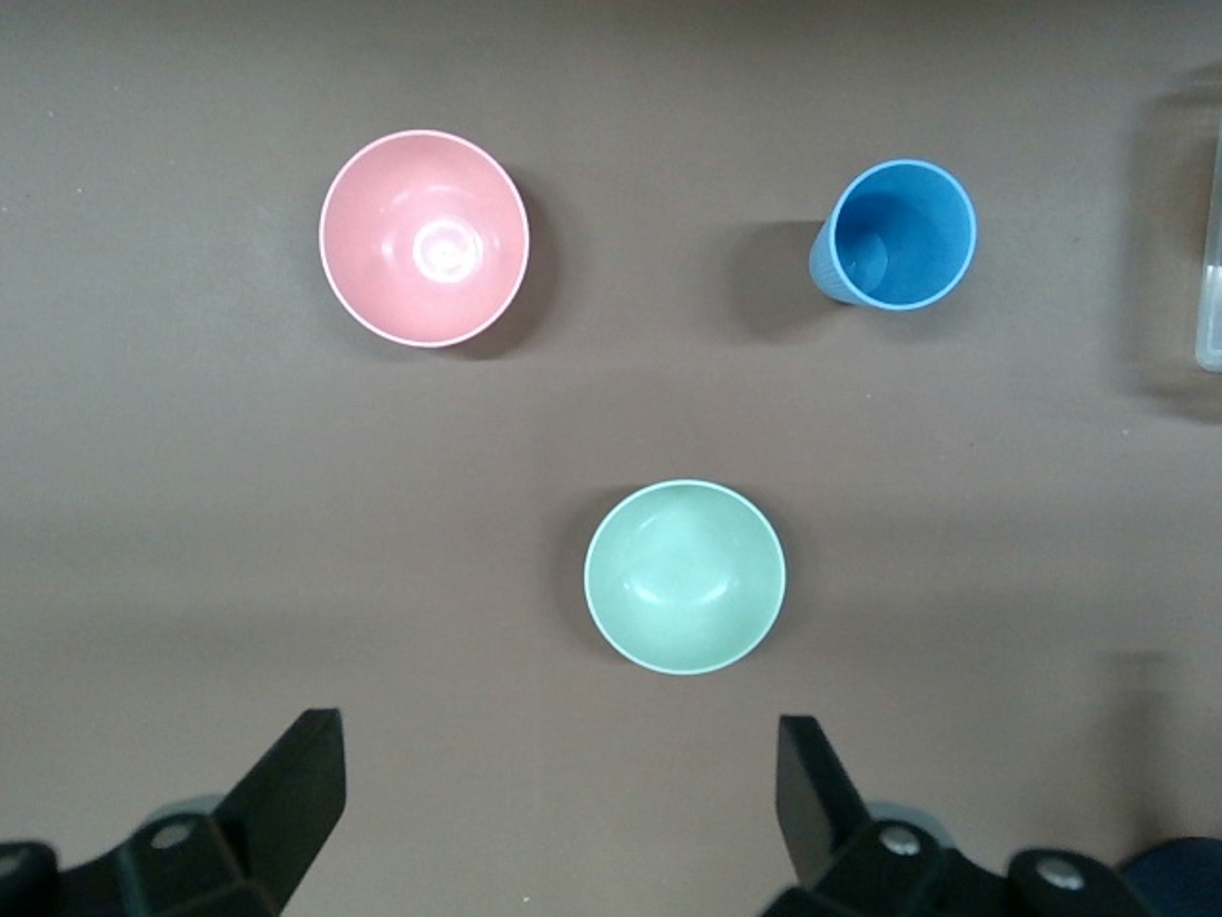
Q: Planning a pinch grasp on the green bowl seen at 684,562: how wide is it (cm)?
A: 13.9 centimetres.
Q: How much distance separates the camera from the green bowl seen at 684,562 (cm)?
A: 54.8 centimetres.
